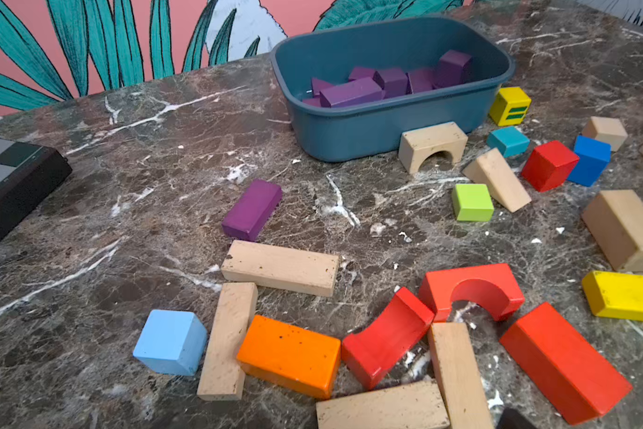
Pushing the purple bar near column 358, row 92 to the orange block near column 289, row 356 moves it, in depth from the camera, closer
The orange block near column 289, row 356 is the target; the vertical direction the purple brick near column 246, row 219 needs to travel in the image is down.
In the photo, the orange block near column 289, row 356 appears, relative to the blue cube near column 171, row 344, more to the right.
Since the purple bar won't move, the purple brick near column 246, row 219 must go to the right in the image to meet it.
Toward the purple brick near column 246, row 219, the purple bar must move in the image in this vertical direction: down.
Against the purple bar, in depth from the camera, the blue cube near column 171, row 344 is closer.
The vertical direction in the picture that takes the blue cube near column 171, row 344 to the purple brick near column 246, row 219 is up.
